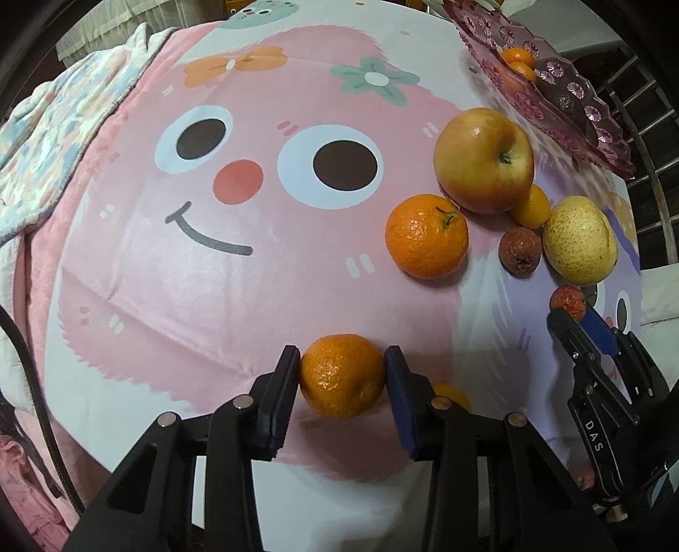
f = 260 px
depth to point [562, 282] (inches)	6.1
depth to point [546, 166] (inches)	6.7
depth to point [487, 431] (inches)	2.5
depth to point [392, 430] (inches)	5.3
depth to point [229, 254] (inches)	5.5
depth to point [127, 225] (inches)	5.4
